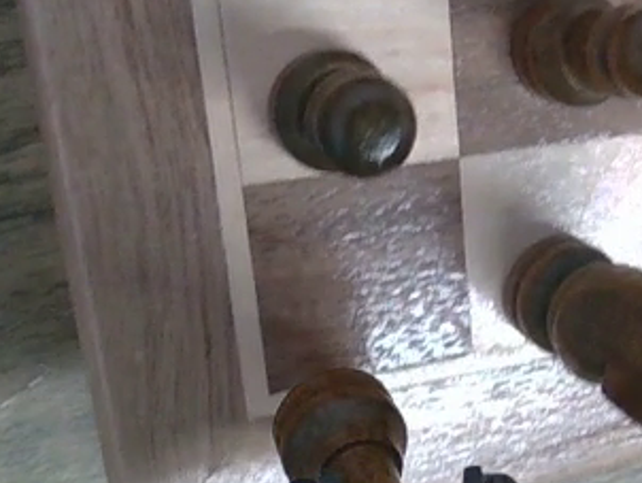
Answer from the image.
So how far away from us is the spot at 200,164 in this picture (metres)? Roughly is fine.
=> 0.11 m.
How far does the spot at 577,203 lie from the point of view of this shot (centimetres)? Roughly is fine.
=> 12 cm.
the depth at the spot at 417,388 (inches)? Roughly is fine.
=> 5 in.
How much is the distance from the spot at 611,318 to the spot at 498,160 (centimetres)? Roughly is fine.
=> 3 cm.
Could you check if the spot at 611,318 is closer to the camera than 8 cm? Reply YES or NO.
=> NO.
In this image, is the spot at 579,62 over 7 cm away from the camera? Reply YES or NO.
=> YES.
